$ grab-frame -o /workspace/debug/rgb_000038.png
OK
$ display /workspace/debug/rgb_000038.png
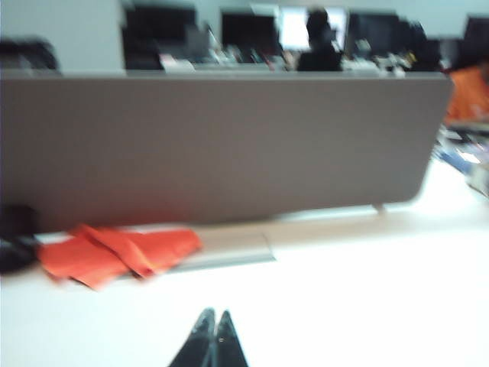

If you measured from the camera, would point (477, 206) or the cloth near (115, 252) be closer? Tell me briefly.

I'd say the cloth near (115, 252).

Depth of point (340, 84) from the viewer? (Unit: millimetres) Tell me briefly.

I'd estimate 684 millimetres.

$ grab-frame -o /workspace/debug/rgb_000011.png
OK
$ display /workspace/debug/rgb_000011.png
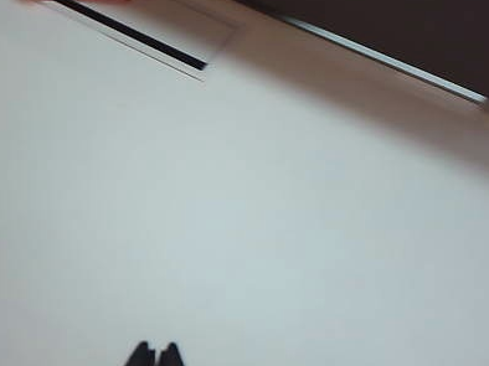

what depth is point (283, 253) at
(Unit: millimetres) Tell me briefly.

Depth: 538 millimetres.

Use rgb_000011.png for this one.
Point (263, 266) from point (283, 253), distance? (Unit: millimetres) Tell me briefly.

Around 24 millimetres.

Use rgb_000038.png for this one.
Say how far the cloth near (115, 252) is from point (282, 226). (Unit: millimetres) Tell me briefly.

Around 364 millimetres, point to point.

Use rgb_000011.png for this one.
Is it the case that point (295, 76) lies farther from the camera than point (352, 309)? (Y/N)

Y

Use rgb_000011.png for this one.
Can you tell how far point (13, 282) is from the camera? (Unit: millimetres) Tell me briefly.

Maybe 487 millimetres.

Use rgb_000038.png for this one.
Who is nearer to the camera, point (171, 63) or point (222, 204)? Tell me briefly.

Going with point (222, 204).

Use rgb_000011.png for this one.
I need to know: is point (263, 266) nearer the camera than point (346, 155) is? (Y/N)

Y

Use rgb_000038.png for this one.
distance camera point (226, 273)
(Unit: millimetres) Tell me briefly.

653 millimetres or so.

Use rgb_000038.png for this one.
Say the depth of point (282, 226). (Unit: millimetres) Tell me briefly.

I'd say 809 millimetres.

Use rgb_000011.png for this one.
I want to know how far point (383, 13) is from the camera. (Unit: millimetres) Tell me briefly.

Roughly 636 millimetres.

